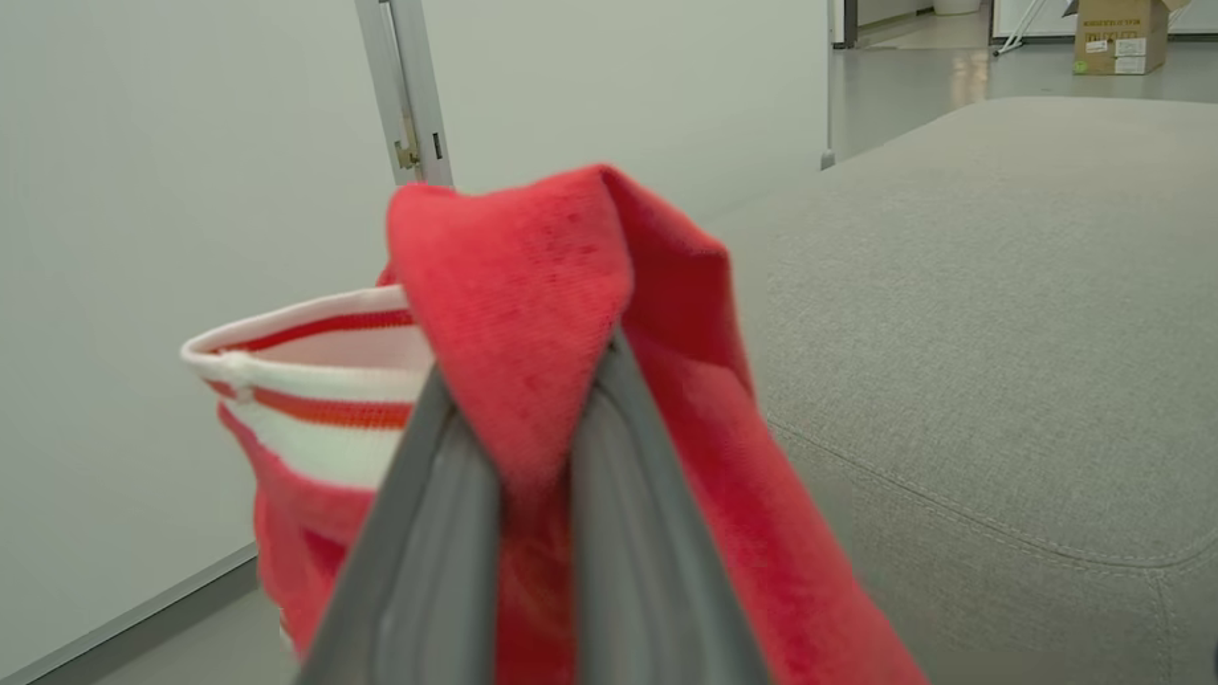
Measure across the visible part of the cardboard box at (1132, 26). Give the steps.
True span ≈ 36.5 cm
Edge pixels: (1077, 25), (1168, 28)
Apparent span = √((1168 - 1077)² + (28 - 25)²) = 91 px
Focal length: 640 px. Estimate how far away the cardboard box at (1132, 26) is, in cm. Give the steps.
Distance from the camera = focal length × true span / apparent span = 640 × 36.5 / 91 = 256.7 cm
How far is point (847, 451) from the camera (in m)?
0.444
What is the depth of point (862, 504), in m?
0.425
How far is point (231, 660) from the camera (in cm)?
73.6
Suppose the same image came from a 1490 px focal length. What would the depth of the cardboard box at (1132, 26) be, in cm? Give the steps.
Distance from the camera = focal length × true span / apparent span = 1490 × 36.5 / 91 = 597.6 cm
